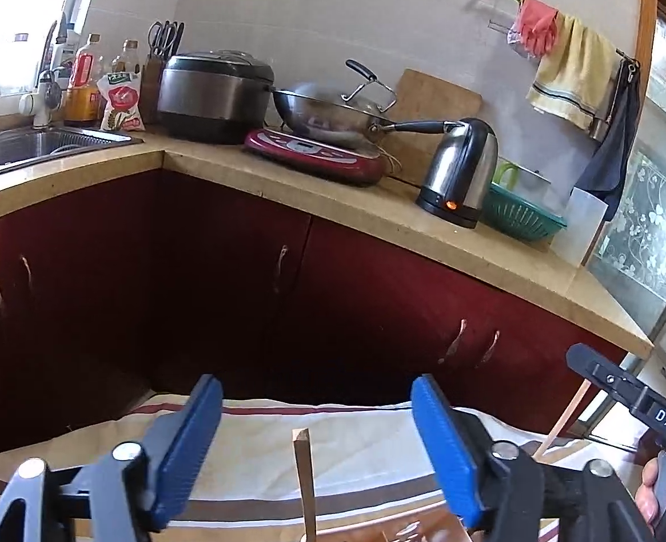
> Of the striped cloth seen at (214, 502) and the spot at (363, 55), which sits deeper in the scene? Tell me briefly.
Farther: the spot at (363, 55)
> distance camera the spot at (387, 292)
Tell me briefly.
Maybe 62.8 centimetres.
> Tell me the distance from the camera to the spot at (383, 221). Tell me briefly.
58.0 centimetres.
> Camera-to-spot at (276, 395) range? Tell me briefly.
The camera is 79.6 centimetres from the spot at (276, 395).
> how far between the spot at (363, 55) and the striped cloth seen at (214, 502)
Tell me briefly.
Somewhere around 118.0 centimetres.
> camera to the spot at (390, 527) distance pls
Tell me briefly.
17.6 centimetres, roughly.
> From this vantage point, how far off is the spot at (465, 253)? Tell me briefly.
Somewhere near 56.1 centimetres.
